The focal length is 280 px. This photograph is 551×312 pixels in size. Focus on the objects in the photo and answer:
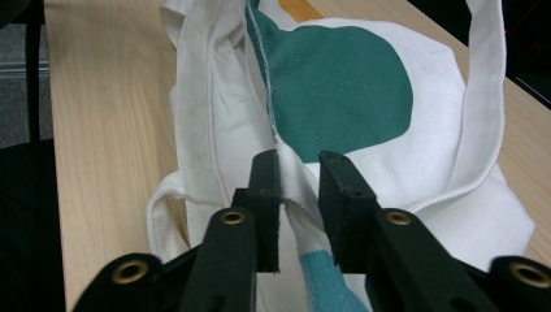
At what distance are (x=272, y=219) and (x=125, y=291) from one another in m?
0.038

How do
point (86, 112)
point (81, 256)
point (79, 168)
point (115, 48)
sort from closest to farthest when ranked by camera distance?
point (81, 256) → point (79, 168) → point (86, 112) → point (115, 48)

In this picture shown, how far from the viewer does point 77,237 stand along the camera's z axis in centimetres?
16.3

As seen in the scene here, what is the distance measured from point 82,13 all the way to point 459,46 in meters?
0.551

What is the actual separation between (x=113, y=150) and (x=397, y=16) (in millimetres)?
508

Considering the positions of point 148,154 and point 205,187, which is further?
point 148,154

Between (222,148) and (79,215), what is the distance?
0.098 meters

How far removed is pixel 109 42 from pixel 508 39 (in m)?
1.900

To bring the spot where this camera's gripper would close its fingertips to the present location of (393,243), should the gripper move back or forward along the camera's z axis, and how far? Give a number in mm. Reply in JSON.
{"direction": "back", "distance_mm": 51}

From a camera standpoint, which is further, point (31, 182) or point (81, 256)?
point (31, 182)

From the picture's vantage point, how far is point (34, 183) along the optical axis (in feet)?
0.805

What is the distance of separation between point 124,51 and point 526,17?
1882mm

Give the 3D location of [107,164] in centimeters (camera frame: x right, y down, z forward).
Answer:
(-11.6, 0.6, 19.5)

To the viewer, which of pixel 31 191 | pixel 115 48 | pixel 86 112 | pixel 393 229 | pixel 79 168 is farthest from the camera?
pixel 115 48

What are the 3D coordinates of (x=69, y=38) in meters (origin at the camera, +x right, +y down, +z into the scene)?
(-0.193, -0.110, 0.264)

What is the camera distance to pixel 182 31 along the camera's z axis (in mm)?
241

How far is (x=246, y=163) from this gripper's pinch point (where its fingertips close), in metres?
0.099

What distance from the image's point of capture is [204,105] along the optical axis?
0.730ft

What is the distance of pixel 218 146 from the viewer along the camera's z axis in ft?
0.690

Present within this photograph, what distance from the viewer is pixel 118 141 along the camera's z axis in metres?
0.208

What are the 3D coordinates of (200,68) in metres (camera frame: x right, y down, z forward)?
(-0.063, -0.074, 0.239)

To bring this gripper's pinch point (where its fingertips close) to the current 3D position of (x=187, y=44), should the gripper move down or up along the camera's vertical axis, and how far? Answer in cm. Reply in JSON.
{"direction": "up", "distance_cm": 10.1}

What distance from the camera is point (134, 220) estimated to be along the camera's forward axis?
177 mm

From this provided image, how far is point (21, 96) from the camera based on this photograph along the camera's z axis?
912mm

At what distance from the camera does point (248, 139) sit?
0.718 ft

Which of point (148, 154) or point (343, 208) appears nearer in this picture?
point (343, 208)

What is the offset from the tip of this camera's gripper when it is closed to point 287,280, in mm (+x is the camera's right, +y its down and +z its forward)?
(-1, 70, 61)
